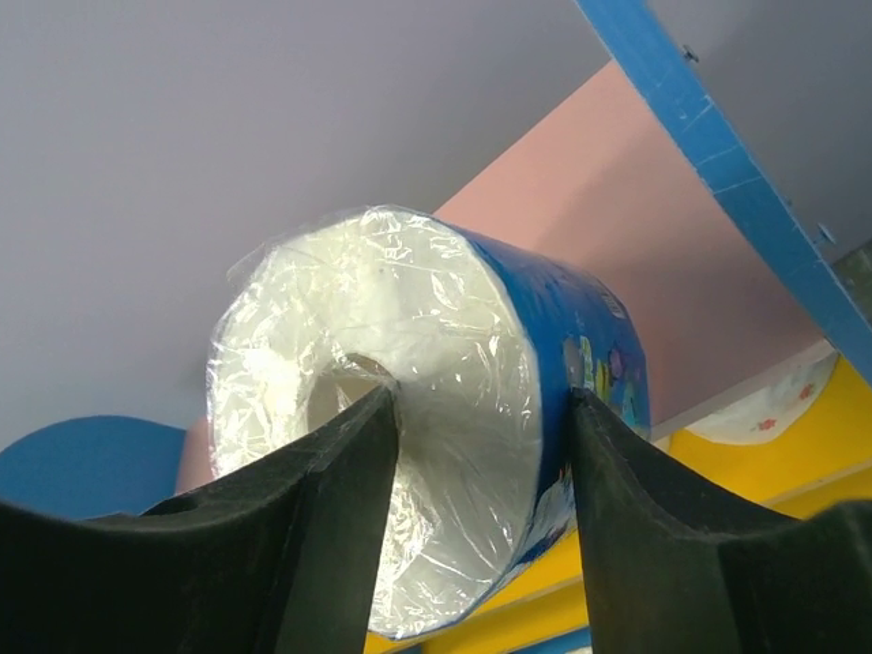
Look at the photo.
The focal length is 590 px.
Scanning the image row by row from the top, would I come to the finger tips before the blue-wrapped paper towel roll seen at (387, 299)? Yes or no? No.
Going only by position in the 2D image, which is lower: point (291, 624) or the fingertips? Point (291, 624).
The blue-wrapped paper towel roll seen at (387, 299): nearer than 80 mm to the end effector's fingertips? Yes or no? Yes.
